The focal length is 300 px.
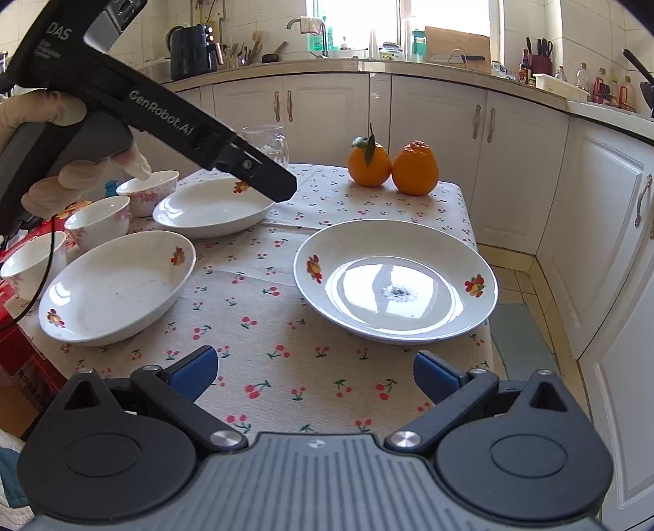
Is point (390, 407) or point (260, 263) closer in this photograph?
point (390, 407)

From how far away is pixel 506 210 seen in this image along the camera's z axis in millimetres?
1096

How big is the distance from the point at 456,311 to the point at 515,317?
983 mm

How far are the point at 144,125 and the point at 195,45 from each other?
5.200 feet

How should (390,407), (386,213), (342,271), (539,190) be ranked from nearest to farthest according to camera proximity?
(390,407), (342,271), (386,213), (539,190)

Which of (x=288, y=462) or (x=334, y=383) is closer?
(x=288, y=462)

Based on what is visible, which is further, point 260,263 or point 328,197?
point 328,197

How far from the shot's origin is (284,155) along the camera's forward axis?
54.8 cm

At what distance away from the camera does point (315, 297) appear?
0.240 metres

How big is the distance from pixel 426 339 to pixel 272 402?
107 millimetres

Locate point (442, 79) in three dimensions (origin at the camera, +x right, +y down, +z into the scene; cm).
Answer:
(47.2, -75.5, 89.2)

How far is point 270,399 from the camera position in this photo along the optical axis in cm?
18.8

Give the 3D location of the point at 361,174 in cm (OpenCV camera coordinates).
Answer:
(7.6, -18.0, 49.0)

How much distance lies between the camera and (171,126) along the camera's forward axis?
10.5cm

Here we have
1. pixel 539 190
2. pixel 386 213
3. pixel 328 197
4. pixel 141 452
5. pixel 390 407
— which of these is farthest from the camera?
pixel 539 190

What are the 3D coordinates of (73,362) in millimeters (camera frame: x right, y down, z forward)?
(-213, 72, 197)

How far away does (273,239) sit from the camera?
358 millimetres

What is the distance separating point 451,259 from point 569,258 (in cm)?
94.3

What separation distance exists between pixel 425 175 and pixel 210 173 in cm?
44.2

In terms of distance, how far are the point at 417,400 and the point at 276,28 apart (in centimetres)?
193.2

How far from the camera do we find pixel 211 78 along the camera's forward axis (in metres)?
1.130

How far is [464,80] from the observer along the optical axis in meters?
0.835

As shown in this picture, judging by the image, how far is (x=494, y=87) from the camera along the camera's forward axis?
0.806 m
